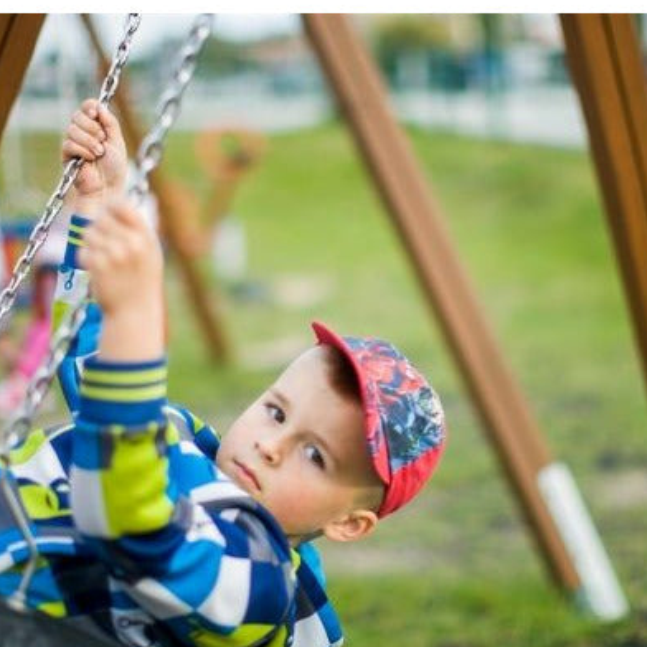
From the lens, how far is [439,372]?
6.51 metres

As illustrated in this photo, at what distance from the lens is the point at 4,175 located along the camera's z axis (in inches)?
292

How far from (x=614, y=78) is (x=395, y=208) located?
1042mm

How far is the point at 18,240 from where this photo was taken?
18.3ft

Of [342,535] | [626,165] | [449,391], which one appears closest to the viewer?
[342,535]

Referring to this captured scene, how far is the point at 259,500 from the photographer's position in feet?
4.88

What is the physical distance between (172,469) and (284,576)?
16 centimetres

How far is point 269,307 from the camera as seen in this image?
8026 mm

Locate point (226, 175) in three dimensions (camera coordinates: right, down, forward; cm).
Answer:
(-59, -91, 850)

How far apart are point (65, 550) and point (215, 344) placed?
4.85 meters

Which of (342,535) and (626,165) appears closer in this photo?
(342,535)

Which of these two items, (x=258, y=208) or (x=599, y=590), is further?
(x=258, y=208)

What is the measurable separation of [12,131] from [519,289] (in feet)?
10.4

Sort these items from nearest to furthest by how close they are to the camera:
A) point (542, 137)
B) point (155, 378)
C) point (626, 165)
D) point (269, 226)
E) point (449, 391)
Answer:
point (155, 378) → point (626, 165) → point (449, 391) → point (269, 226) → point (542, 137)

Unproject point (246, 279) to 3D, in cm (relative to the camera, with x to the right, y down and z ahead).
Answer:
(-50, -28, 890)

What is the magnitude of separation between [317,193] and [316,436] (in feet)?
37.9

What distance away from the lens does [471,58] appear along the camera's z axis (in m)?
17.5

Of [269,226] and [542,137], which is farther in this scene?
[542,137]

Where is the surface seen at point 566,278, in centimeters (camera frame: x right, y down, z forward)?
(153, -28, 856)

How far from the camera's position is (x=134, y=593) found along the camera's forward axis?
130 cm

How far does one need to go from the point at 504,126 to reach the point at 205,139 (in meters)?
6.12

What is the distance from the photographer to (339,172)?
14056 millimetres

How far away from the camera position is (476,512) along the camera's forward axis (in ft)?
14.5
